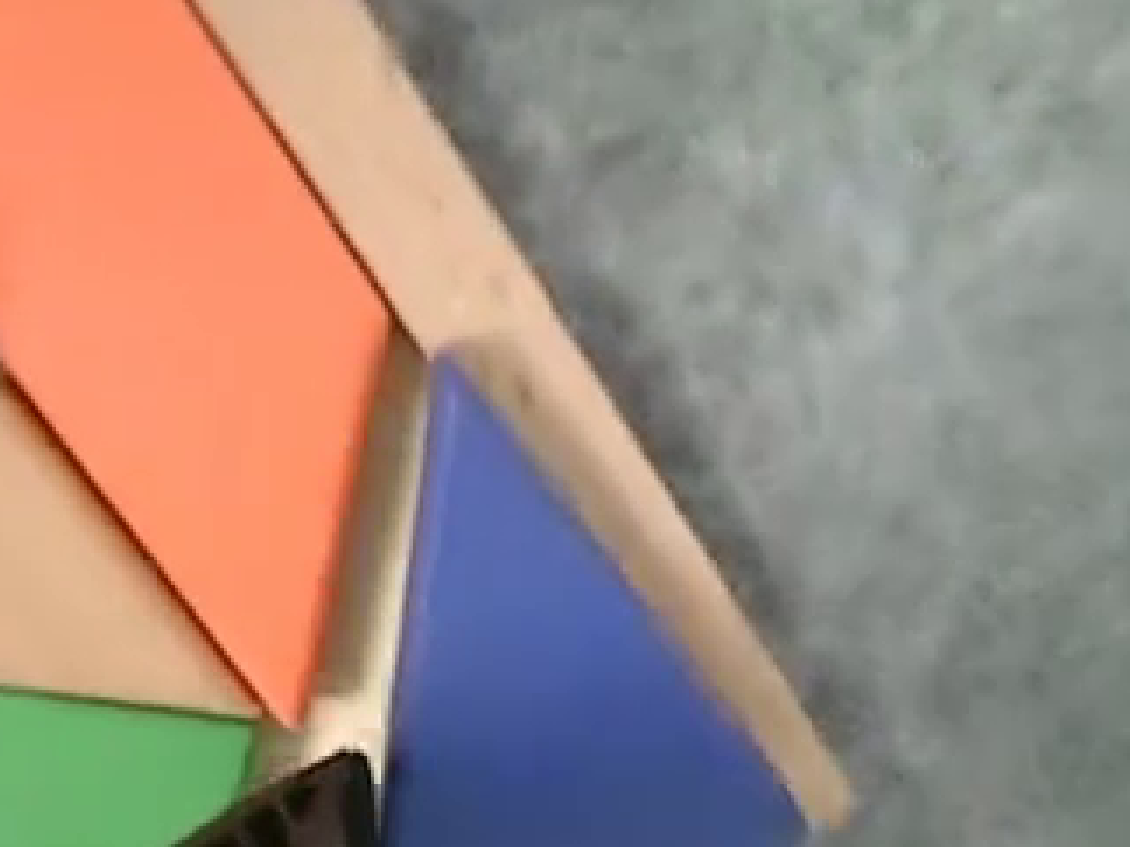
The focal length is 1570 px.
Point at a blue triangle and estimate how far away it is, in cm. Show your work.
Location: (575, 796)
Opposite edges: (394, 754), (793, 805)
Span in the image = √((793 - 394)² + (805 - 754)²) = 402 px
Physical span ≈ 3.3 cm
Depth = focal length · physical span / span in the image = 1570 · 3.3 / 402 = 12.9 cm
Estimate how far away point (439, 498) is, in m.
0.114
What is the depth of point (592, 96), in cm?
12.2
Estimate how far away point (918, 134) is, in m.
0.126
